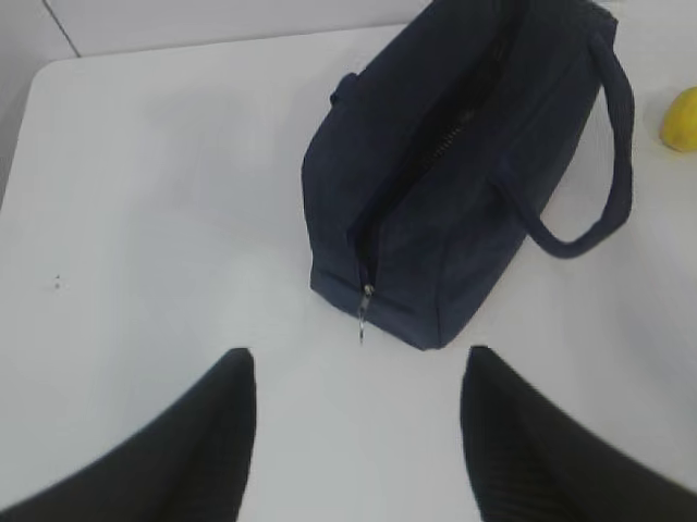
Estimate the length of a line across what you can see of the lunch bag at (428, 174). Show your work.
True size ≈ 20.9 cm
Endpoints: (302, 174), (632, 174)
Size in pixels = 632 - 302 = 330 px
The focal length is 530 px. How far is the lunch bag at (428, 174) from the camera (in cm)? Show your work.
Depth = focal length · true size / size in pixels = 530 · 20.9 / 330 = 33.6 cm
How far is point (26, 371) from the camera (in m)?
0.444
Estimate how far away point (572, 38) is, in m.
0.337
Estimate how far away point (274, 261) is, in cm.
47.5
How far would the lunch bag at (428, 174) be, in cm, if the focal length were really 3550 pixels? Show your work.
Depth = focal length · true size / size in pixels = 3550 · 20.9 / 330 = 224.8 cm
